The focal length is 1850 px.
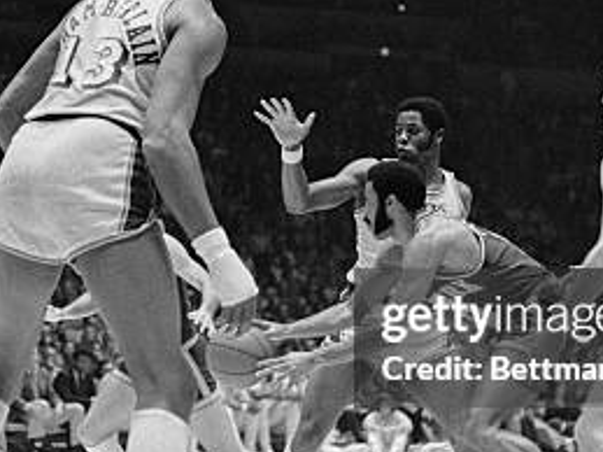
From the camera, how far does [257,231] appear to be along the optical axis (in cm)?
2246

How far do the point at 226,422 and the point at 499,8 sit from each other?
675 inches

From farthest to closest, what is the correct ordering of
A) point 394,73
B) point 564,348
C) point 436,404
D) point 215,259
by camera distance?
point 394,73 > point 564,348 > point 436,404 > point 215,259

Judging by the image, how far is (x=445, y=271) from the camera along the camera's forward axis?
6.31 metres

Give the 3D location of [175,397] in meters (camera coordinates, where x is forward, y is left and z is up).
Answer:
(4.17, 0.28, -0.38)

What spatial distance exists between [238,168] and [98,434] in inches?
610

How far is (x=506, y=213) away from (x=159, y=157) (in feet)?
60.6

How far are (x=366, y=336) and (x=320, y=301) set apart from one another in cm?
1528

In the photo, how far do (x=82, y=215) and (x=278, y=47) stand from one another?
20230mm

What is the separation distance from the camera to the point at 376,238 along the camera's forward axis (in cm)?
647

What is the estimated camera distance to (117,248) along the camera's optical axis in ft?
13.7

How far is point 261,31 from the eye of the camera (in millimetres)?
24223

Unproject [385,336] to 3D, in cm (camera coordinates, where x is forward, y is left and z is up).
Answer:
(662, -30, -39)

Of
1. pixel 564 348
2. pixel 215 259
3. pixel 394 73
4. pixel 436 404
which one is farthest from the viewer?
pixel 394 73

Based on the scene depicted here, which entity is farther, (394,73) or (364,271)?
(394,73)

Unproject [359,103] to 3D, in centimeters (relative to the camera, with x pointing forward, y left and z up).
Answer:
(2378, -75, 157)

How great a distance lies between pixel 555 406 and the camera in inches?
825

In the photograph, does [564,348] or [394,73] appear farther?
[394,73]

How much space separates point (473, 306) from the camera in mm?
7330

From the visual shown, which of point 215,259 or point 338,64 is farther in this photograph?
point 338,64

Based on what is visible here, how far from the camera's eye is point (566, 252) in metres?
22.0

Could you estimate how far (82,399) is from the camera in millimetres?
17416

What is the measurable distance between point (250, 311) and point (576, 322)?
1114 centimetres
